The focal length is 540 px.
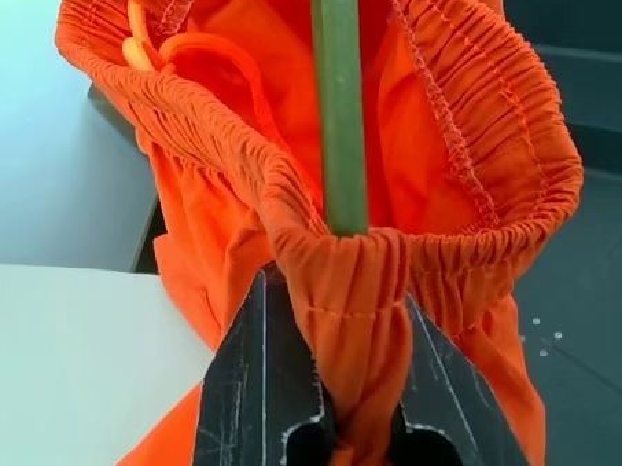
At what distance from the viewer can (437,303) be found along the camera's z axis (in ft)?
0.299

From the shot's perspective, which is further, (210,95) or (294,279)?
(210,95)

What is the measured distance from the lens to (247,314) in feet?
0.228

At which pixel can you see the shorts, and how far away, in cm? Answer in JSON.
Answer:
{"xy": [396, 136], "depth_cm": 11.8}

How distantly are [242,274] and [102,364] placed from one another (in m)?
0.248

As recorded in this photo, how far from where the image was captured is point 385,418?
0.061m

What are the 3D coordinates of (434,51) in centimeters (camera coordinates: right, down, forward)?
(2.4, -3.6, 11.0)

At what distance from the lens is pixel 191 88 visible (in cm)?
9.4

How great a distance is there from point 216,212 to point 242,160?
0.050m

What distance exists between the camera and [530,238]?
9.1 cm

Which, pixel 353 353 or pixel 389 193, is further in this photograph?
pixel 389 193

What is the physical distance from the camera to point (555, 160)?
0.103 m

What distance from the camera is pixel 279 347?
0.065 m

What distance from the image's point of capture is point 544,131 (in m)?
0.103

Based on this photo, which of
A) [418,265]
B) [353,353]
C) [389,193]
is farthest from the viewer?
[389,193]

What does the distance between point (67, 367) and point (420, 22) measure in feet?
0.983

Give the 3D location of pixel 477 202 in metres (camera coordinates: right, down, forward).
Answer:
(0.034, -0.006, 0.114)

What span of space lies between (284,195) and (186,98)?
3.8cm
